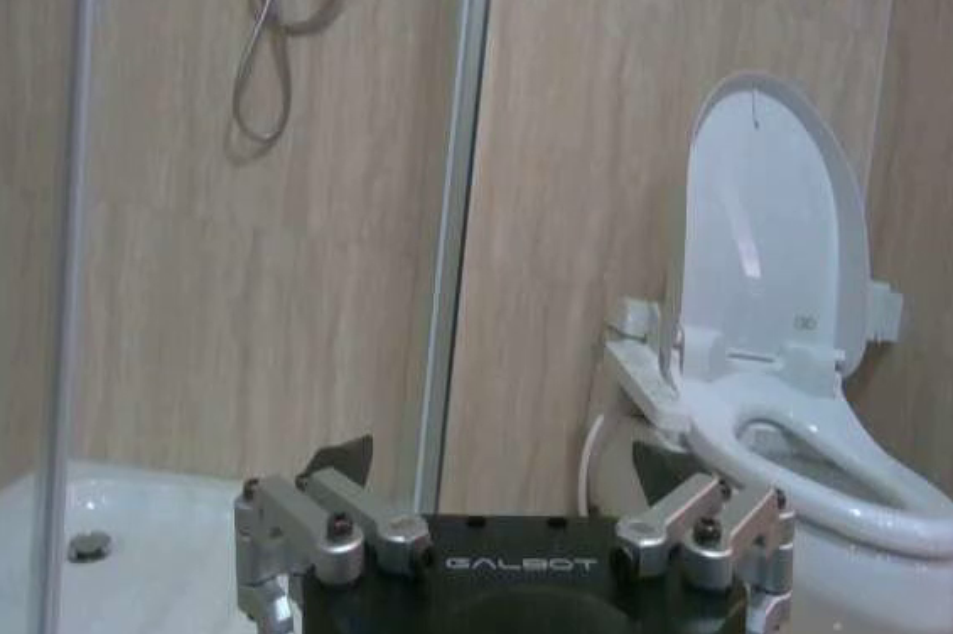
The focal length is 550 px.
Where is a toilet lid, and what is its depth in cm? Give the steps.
Pixel: (778, 253)
Edge pixels: (687, 218), (864, 227)
Apparent span = sqrt((864 - 687)^2 + (227 - 218)^2) = 177 px
Actual span ≈ 37.3 cm
Depth = focal length * actual span / apparent span = 550 * 37.3 / 177 = 115.9 cm
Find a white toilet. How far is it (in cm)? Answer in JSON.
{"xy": [775, 321], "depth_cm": 113.4}
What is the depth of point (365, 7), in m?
1.293
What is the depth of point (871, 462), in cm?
95.1
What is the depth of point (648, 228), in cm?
140.3
